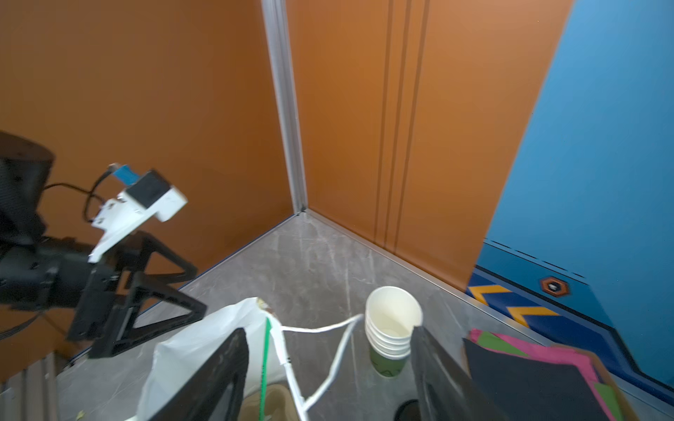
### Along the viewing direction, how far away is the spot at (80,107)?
The spot at (80,107) appears at a camera distance of 44.4 centimeters.

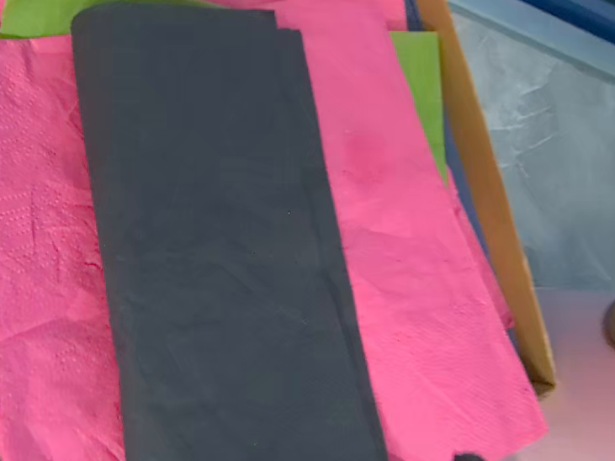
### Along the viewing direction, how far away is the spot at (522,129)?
The spot at (522,129) appears at a camera distance of 35.1 centimeters.

